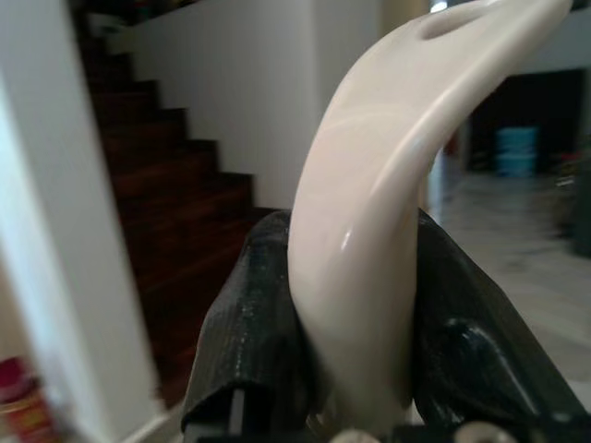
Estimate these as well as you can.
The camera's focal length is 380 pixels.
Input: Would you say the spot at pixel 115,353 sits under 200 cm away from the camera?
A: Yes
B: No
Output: A
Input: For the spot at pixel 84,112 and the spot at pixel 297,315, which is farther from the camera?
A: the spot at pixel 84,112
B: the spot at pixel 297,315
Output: A
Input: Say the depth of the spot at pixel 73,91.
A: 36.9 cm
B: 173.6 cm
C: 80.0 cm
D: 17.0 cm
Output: C
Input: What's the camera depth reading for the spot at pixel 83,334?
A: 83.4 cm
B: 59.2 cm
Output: A
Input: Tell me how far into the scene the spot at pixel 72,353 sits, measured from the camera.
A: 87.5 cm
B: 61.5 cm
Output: A
